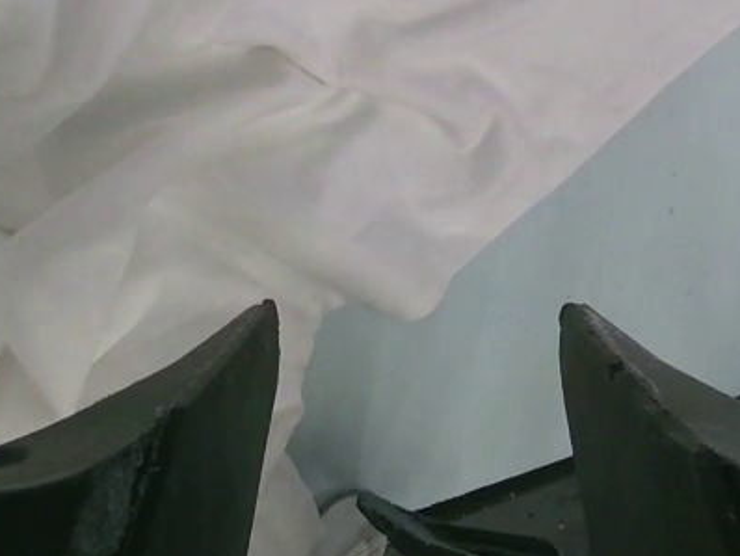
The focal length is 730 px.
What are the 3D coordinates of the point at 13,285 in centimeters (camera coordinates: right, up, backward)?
(-8.2, -0.1, -17.4)

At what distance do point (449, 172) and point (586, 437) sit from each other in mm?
157

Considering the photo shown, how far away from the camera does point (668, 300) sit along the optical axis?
40.6cm

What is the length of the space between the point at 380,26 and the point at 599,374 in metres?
0.153

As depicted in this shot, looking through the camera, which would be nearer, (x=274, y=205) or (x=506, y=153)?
(x=274, y=205)

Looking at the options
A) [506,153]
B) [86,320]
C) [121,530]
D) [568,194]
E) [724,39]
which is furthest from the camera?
[724,39]

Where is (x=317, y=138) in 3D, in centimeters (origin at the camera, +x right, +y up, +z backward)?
(-1.6, 4.2, -22.0)

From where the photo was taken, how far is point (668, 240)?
1.275ft

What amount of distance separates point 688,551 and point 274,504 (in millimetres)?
182

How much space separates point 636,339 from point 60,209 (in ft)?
1.034

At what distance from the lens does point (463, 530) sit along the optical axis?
0.264 metres

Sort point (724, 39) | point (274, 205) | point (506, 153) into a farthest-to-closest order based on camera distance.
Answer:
point (724, 39)
point (506, 153)
point (274, 205)

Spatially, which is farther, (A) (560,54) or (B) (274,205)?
(A) (560,54)

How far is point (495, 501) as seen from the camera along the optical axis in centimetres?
35.0

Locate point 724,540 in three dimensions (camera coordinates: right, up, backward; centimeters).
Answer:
(3.3, -2.5, -6.7)

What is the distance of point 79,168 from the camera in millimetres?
185

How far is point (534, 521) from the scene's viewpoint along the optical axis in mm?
376

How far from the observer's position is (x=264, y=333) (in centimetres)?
13.5

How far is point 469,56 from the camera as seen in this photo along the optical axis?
0.256 m

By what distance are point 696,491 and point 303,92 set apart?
171 mm

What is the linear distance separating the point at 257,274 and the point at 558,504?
24.6cm

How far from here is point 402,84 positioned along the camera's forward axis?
24.0 centimetres
